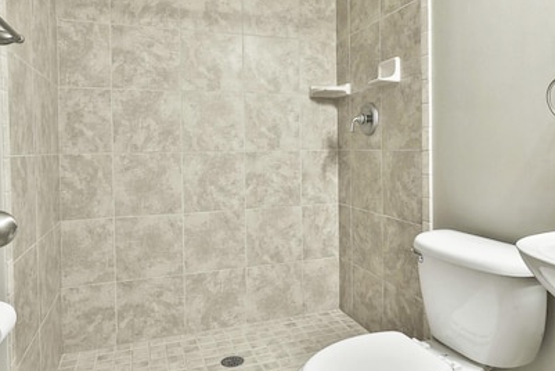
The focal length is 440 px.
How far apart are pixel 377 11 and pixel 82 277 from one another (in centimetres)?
188

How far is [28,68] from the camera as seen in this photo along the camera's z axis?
1.59m

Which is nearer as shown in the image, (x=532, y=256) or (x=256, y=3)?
(x=532, y=256)

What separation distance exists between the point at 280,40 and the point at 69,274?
155 cm

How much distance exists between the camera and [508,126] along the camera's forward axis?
1.32 meters

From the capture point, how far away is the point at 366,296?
227 cm

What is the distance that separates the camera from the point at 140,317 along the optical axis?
2295 mm

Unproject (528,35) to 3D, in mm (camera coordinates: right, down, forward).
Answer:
(755, -452, 1224)

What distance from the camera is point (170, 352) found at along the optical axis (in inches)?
85.6

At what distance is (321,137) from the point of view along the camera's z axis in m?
2.48

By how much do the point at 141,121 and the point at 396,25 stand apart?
1.29 metres

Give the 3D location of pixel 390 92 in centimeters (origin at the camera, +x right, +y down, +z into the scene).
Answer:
(52, -43, 194)

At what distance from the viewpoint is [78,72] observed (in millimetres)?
2114

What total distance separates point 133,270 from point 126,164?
1.71 feet

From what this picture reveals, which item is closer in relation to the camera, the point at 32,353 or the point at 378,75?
the point at 32,353

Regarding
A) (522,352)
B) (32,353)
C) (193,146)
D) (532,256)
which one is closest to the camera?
(532,256)

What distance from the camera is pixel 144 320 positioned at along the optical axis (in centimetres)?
230

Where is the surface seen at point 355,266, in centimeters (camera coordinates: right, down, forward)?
(43, 43, 237)

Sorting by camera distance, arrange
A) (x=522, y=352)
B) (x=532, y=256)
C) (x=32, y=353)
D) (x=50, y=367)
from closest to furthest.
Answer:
(x=532, y=256)
(x=522, y=352)
(x=32, y=353)
(x=50, y=367)

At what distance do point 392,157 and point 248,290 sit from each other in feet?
3.52

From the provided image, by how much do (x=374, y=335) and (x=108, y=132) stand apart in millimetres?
1530

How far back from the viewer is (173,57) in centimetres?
223

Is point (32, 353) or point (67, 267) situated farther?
point (67, 267)
